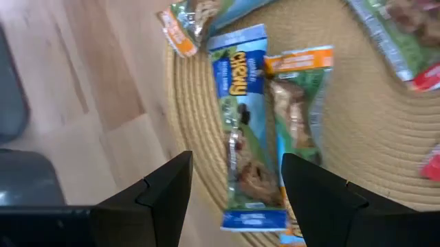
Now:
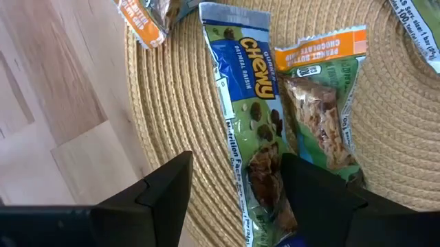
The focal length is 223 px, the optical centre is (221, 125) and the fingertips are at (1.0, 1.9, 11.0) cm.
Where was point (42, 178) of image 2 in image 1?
[90, 159]
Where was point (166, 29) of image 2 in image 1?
[198, 44]
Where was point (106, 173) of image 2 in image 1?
[141, 156]
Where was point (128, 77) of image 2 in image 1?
[165, 79]
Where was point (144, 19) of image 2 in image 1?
[182, 36]
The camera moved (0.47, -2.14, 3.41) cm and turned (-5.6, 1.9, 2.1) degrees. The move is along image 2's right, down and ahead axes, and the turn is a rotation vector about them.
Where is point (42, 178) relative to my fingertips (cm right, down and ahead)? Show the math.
In image 1: (90, 159)
Lens distortion: small
Corrected for the turn = (90, 159) rotated by (5.6, -1.9, -2.1) degrees = (82, 142)
Parallax in x = 82 - 42 = 40 px
Pixels from centre = 82 - 221 = -139 px
Depth = (focal length * move right - pixels from centre * move ahead) / parallax = (223 * 0.47 - (-139) * 3.41) / 40 = (104.81 - (-473.99)) / 40 = 578.8 / 40 = 14.5 cm
Right of the camera ≈ -11.8 cm
Down from the camera ≈ 3.5 cm
From the fingertips = (right, down, depth) - fingertips = (-11.8, 3.5, 14.5) - (1.0, 1.9, 11.0) = (-12.8, 1.6, 3.5) cm
Is that point where the fingertips would close? no
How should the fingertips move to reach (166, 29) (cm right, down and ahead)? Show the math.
In image 1: (198, 44)
Lens distortion: small
Corrected for the turn = (198, 44) rotated by (5.6, -1.9, -2.1) degrees = (186, 19)
Parallax in x = 186 - 166 = 20 px
Pixels from centre = 186 - 221 = -35 px
Depth = (focal length * move right - pixels from centre * move ahead) / parallax = (223 * 0.47 - (-35) * 3.41) / 20 = (104.81 - (-119.35)) / 20 = 224.16 / 20 = 11.2 cm
Right of the camera = (x - centre x) * depth / focal length = (166 - 221) * 11.2 / 223 = -2.8 cm
Down from the camera = (y - centre y) * depth / focal length = (29 - 125) * 11.2 / 223 = -4.8 cm
From the fingertips = (right, down, depth) - fingertips = (-2.8, -4.8, 11.2) - (1.0, 1.9, 11.0) = (-3.8, -6.7, 0.2) cm
Is that point where the fingertips would close? no
